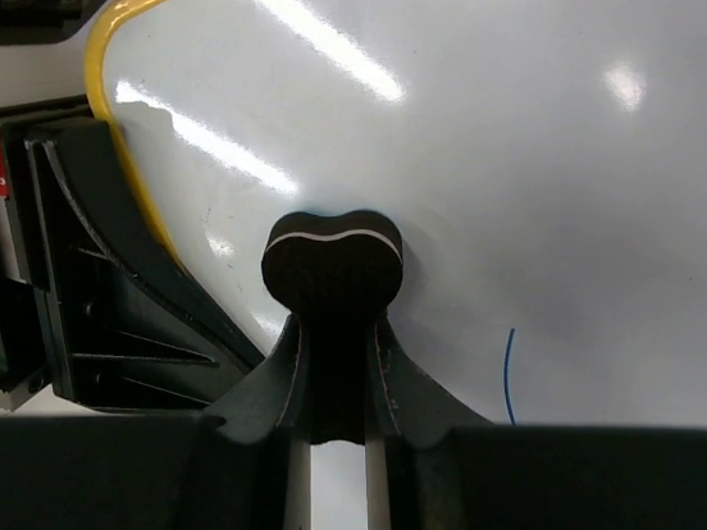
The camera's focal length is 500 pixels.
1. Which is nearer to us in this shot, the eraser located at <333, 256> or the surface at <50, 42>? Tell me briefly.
The eraser located at <333, 256>, it seems.
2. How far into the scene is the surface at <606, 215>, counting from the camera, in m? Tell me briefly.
Depth: 0.13 meters.
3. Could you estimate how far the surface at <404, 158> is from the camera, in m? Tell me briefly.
About 0.14 meters from the camera.
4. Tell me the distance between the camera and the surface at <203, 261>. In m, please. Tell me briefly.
0.16 meters, roughly.
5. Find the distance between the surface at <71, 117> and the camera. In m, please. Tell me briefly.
Approximately 0.15 meters.
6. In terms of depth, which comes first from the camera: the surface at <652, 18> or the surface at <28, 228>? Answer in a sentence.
The surface at <652, 18> sits closer.
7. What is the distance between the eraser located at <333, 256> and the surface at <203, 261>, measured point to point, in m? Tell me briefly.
Around 0.06 meters, point to point.
